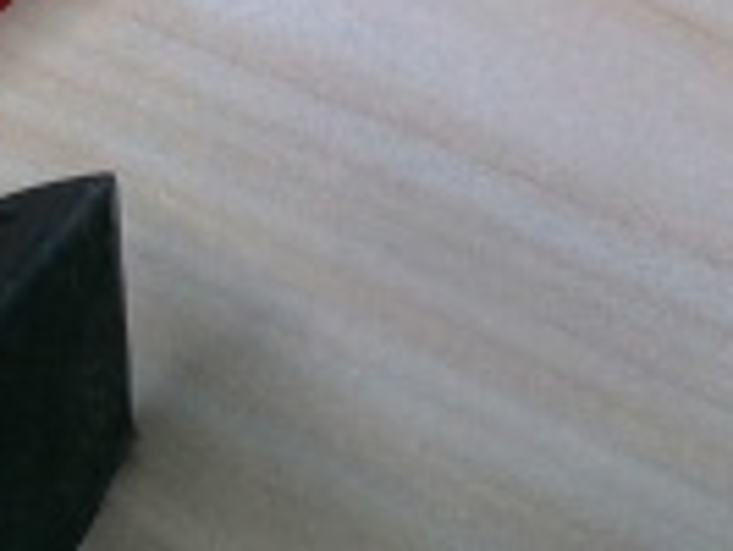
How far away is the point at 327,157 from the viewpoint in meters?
0.12

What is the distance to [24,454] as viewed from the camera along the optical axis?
76mm

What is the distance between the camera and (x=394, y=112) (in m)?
0.12

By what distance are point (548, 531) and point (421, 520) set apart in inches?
0.41

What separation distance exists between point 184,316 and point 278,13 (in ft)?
0.11

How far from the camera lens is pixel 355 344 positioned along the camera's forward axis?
0.11 m

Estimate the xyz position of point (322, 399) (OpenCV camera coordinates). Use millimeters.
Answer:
(-4, 10, 105)

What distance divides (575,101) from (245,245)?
0.114 ft

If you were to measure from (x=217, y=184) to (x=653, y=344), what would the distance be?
0.141 ft

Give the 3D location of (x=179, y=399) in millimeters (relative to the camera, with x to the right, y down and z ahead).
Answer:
(-16, 10, 106)

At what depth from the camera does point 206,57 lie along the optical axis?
0.395 feet

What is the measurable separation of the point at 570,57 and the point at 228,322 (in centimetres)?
4.2

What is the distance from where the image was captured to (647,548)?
98mm

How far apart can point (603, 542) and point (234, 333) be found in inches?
1.43

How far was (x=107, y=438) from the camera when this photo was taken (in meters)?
0.10

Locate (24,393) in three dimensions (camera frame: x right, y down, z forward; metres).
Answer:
(-0.020, 0.007, 0.075)

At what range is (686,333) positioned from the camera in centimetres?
10.5

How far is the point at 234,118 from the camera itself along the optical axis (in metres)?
0.12
